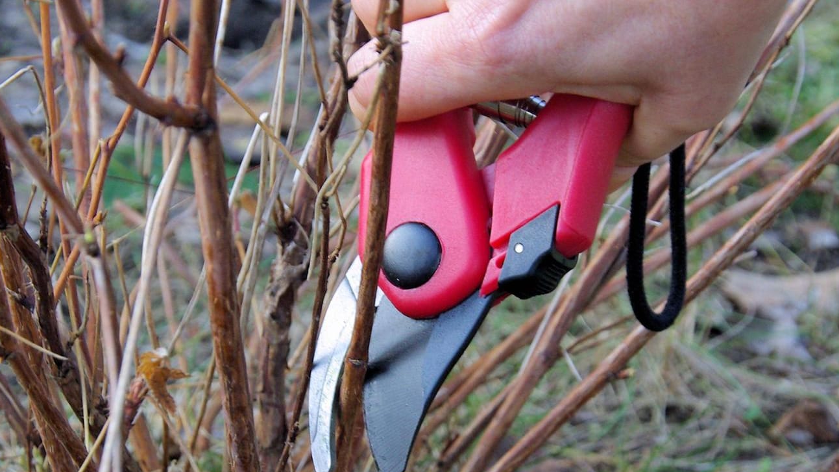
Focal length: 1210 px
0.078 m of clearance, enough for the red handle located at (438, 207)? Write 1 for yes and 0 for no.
1

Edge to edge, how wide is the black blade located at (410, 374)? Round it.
Roughly 0.02 m.

